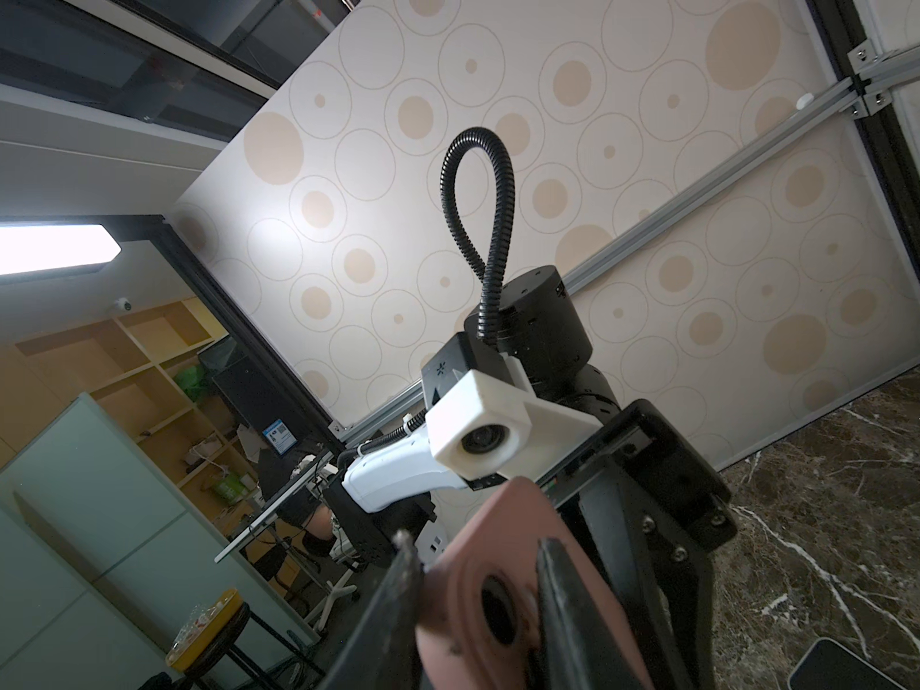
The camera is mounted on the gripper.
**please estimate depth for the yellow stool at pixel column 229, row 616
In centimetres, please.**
185.2 cm

